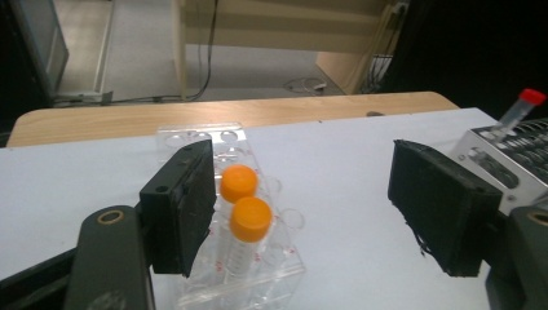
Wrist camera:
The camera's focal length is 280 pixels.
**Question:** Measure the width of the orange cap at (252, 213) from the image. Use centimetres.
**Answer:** 1.9 centimetres.

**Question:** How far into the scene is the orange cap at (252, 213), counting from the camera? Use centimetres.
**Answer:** 13.8 centimetres.

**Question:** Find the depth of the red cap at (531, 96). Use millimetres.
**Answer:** 325 millimetres.

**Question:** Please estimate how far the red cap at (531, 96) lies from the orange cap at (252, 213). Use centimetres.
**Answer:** 37.6 centimetres.

